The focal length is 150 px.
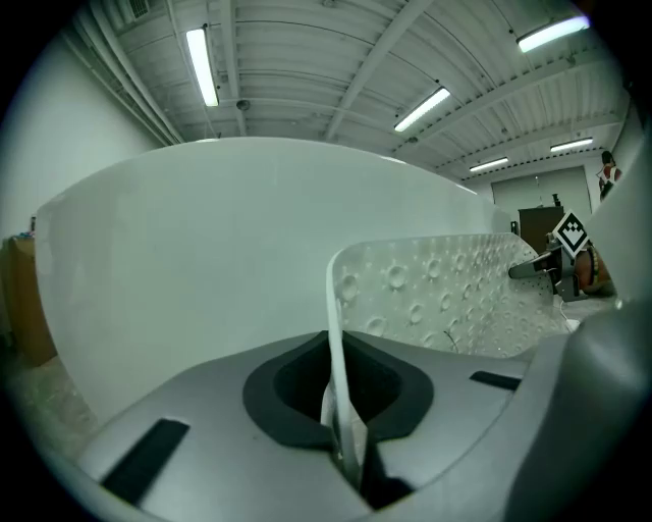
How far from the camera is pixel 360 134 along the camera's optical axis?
108.17 inches

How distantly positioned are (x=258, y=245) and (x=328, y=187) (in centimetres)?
20.6

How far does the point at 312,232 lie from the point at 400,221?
0.257 m

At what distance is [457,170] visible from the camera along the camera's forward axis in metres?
3.824

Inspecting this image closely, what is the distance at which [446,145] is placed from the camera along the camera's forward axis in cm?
272.2

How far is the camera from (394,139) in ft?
9.309

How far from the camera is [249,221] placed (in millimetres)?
290

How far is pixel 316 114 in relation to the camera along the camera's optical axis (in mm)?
2177

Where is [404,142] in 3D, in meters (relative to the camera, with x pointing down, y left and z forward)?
(-2.725, -1.796, 2.892)

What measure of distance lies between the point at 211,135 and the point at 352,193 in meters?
3.484

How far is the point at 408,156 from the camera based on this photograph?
3.476m

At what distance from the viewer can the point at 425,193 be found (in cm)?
44.6

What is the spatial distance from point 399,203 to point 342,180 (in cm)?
18.6

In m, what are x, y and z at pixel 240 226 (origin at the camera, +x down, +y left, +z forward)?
(-0.063, 0.178, 0.285)

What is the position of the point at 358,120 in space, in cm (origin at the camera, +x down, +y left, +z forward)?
(-264.3, -56.9, 235.1)

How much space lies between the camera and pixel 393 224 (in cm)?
39.7
